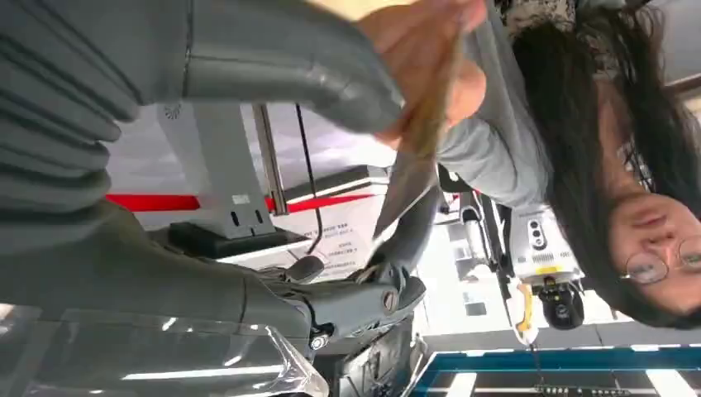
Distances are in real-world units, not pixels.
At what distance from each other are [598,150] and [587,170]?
0.037m

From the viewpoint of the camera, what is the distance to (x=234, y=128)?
119.4 centimetres

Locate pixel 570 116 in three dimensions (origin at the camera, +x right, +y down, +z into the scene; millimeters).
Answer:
(361, -140, 583)

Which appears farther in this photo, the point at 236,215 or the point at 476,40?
the point at 236,215

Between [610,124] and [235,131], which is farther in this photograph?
[235,131]

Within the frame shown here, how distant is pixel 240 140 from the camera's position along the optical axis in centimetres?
120.1

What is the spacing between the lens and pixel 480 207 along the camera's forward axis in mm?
1817

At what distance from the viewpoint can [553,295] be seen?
1.704m

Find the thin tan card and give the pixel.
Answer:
(422, 153)

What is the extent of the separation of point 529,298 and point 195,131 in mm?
1608

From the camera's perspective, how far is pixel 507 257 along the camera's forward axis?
1719 mm

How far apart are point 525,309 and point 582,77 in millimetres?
1370

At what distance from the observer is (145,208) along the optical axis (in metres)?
1.012

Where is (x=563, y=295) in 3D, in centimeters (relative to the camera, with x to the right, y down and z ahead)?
(99.9, 44.5, 167.0)

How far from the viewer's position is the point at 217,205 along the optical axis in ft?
3.526

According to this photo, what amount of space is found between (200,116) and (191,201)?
0.269 meters

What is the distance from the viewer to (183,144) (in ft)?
3.766

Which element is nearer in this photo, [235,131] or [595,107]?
[595,107]
